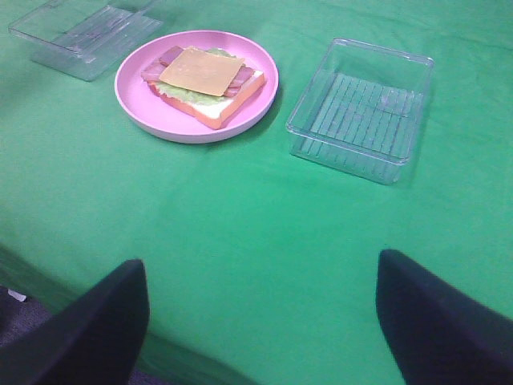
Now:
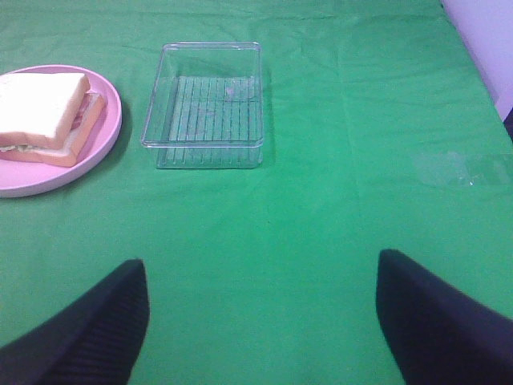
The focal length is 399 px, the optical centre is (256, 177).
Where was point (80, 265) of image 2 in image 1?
[200, 217]
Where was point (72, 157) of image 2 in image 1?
[219, 121]
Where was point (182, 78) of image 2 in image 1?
[340, 75]
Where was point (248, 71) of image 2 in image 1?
[410, 85]
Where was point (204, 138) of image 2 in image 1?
[345, 139]
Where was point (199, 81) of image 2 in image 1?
[357, 82]
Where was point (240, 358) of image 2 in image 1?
[316, 364]
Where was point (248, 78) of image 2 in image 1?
[408, 92]
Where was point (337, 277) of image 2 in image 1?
hidden
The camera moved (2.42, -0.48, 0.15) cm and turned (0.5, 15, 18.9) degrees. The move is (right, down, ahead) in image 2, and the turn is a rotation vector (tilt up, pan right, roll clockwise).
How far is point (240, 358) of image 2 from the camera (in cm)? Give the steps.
Same point in image 1: (316, 364)
Lens distortion: small
With the camera's turn undone = (316, 364) rotated by (-0.5, -15, -18.9) degrees = (270, 352)
Shift in x = 270 - 240 = 30 px
Pixels from centre = 270 - 256 = 14 px
Depth = (focal length * move right - pixels from centre * move ahead) / shift = (399 * 2.42 - 14 * 0.15) / 30 = (965.58 - 2.1) / 30 = 963.48 / 30 = 32.1 cm
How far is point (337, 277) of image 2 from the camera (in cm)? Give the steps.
Same point in image 1: hidden, so can't triangulate
Depth by eye: about 37.6 cm
